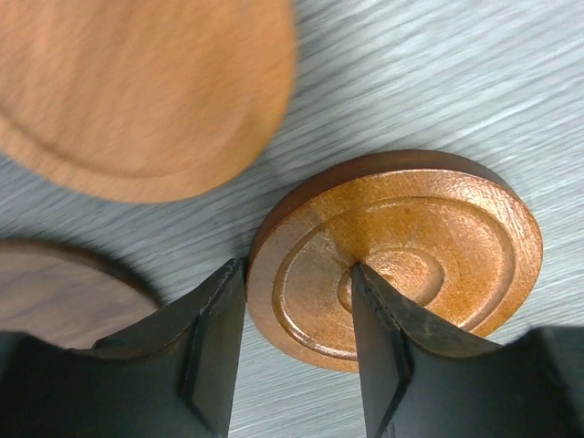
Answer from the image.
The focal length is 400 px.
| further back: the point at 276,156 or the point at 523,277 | the point at 523,277 |
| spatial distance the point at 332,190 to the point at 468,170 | 4cm |
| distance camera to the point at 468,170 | 12cm |
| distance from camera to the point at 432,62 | 11cm |
